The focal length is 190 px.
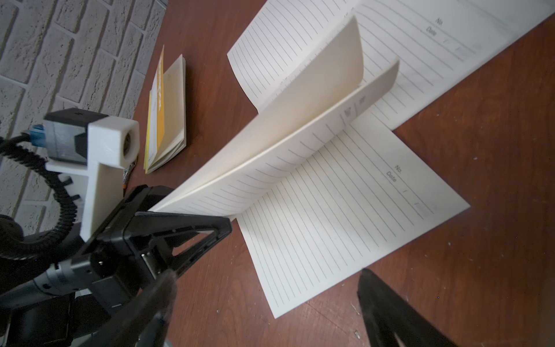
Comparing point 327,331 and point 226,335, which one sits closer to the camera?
point 327,331

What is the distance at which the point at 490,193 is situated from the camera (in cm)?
13.7

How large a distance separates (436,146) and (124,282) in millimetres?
269

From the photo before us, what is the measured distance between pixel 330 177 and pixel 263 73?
0.574 ft

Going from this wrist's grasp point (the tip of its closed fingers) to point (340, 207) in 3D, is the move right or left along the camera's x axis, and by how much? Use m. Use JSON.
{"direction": "right", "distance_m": 0.069}

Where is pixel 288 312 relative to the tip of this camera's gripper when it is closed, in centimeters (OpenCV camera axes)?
(1.9, 8.5, 10.6)

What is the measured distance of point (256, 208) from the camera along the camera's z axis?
9.80 inches

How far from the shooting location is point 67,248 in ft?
0.518

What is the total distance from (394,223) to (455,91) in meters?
0.112

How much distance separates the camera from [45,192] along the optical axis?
0.494 meters

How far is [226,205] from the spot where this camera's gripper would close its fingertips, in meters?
0.081

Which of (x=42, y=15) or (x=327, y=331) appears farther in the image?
(x=42, y=15)

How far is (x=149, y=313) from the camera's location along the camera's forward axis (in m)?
0.074

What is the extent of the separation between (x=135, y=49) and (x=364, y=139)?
0.729 m

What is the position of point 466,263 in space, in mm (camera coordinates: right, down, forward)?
(139, 61, 137)

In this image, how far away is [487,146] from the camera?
0.467ft

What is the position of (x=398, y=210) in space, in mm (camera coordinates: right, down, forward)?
(109, 31, 165)

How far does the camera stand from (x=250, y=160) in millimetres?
128

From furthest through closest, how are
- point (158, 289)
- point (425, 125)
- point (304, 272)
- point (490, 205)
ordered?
point (304, 272), point (425, 125), point (490, 205), point (158, 289)

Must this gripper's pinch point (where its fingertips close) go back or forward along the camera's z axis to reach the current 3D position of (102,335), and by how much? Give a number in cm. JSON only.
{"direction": "back", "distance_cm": 3.5}

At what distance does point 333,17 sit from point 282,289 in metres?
0.297

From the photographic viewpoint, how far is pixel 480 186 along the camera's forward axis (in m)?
0.140

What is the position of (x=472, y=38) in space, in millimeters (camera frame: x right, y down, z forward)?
(164, -100, 157)

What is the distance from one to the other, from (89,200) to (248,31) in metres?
0.319

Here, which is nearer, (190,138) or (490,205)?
(490,205)

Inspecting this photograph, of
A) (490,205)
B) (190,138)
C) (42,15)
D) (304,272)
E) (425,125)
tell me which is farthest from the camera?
(42,15)

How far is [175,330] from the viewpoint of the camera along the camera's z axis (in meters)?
0.288
